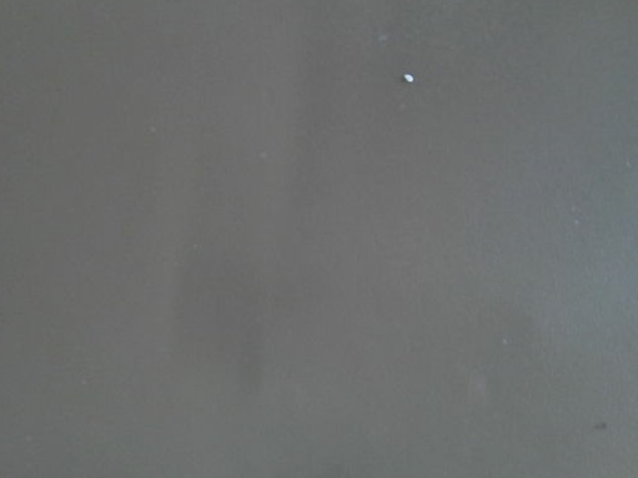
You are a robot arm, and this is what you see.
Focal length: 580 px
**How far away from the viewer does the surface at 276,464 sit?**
I'd estimate 8.7 in.

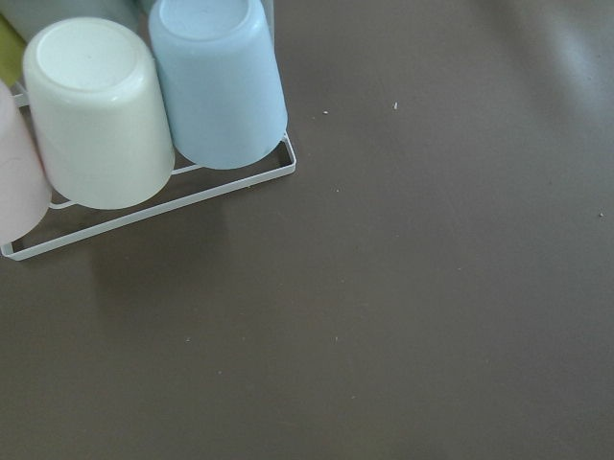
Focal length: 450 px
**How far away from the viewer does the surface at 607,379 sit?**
I'd estimate 13.4 in.

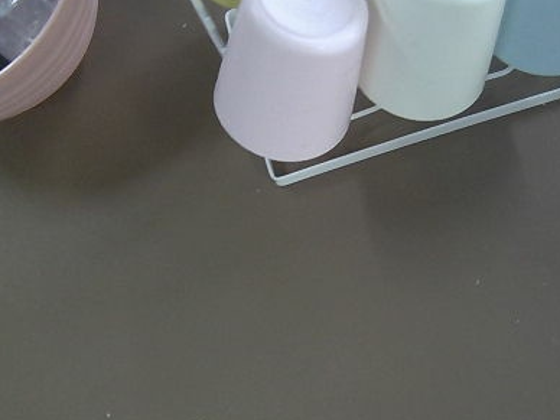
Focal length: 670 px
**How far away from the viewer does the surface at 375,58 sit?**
I'd estimate 13.2 in.

